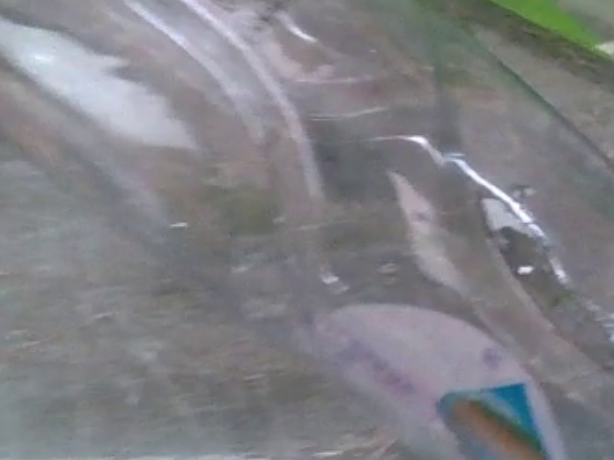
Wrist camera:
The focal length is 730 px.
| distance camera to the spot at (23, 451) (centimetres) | 16.5 |
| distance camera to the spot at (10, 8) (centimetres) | 9.0 |
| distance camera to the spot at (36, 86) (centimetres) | 9.4 |
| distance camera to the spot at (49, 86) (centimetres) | 9.3 |
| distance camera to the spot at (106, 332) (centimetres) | 15.6 |
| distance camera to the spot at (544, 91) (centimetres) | 13.4 |
